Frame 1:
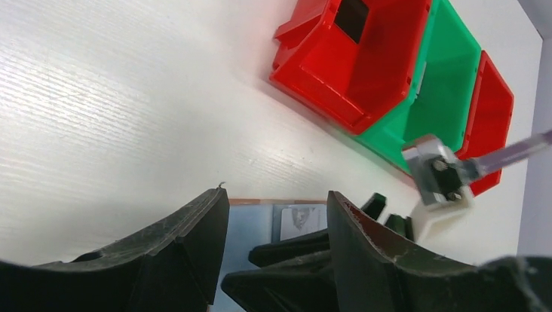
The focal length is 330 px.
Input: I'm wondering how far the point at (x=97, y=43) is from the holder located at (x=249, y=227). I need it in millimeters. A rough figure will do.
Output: Roughly 190 mm
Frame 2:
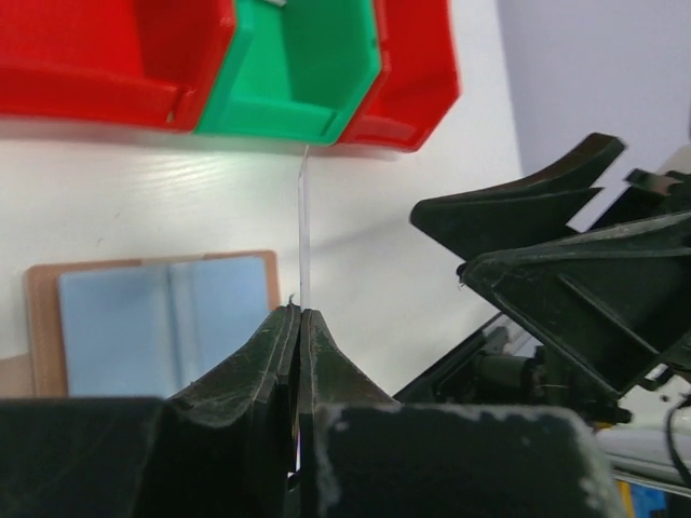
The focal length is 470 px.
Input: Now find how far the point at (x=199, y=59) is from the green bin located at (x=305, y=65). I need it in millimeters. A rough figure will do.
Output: Roughly 129 mm
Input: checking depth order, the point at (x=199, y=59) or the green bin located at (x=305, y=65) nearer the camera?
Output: The point at (x=199, y=59)
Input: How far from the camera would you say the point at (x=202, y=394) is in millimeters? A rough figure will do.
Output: Roughly 77 mm
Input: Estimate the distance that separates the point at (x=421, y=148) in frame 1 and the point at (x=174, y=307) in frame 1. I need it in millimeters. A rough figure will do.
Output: Roughly 159 mm
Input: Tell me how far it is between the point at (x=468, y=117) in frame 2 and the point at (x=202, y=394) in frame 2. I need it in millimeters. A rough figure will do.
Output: Roughly 596 mm
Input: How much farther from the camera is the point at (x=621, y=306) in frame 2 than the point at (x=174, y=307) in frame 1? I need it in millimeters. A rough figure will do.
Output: 108 mm
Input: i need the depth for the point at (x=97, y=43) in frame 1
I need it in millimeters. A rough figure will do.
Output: Roughly 233 mm
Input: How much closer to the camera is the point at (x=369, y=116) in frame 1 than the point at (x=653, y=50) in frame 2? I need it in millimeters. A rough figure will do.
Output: 307 mm
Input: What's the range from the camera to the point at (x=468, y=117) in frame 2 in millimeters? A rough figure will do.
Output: Roughly 608 mm
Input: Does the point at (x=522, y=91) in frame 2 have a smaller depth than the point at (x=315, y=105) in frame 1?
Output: No
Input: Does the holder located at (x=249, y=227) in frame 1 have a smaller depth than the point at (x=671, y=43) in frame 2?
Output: Yes
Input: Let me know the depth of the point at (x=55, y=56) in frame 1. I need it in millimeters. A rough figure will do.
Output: Roughly 219 mm
